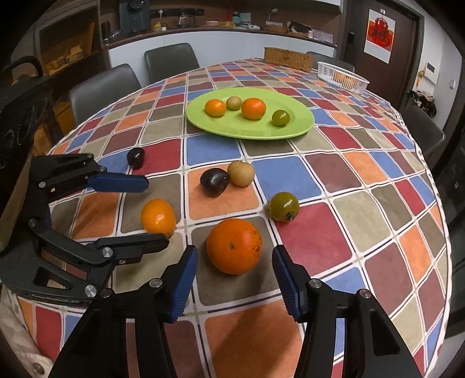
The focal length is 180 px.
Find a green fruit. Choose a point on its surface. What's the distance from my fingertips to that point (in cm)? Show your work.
Where the fingertips would meet: pixel (236, 249), depth ≈ 12.9 cm
Green fruit: pixel (283, 206), depth ≈ 14.9 cm
Forward = object depth − fingertip depth = 14.9 − 12.9 = 2.0 cm
Right of the fingertips ≈ 4.0 cm
Down from the fingertips ≈ -3.1 cm
Straight-line distance = √(forward² + right² + down²) = √(2.0² + 4.0² + (-3.1)²) = 5.4 cm
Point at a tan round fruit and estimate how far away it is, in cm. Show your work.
Position in the image: (241, 172)
Edge pixels: (228, 173), (254, 173)
Apparent size = 254 − 228 = 26 px
Actual size ≈ 2.6 cm
Depth = focal length × actual size / apparent size = 180 × 2.6 / 26 = 18.0 cm
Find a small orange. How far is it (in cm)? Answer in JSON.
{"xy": [157, 215], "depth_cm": 13.6}
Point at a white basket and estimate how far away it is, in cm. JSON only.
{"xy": [334, 75], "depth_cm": 52.1}
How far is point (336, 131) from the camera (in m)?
0.281
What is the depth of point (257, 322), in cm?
11.0
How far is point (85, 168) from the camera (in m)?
0.116
